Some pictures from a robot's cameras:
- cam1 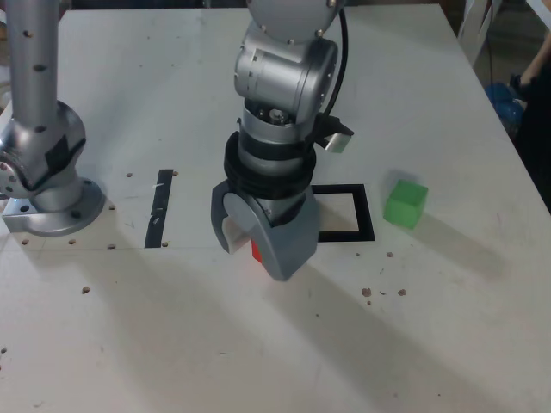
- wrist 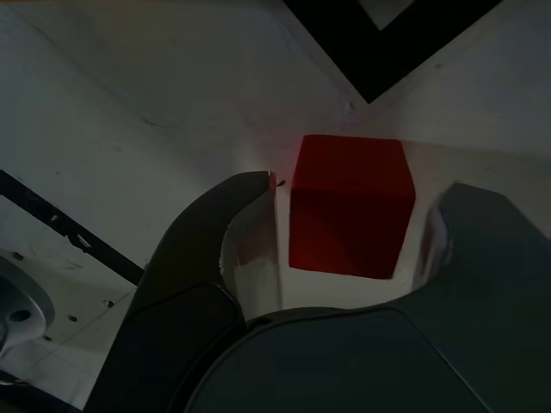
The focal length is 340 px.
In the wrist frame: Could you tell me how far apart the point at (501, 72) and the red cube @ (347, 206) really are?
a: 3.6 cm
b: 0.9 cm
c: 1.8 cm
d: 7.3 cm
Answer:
d
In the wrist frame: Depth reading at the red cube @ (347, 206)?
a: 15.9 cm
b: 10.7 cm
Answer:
b
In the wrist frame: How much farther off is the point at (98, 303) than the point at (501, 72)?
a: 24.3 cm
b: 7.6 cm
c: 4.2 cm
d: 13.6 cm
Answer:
d
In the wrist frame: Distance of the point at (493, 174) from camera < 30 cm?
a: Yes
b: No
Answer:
a
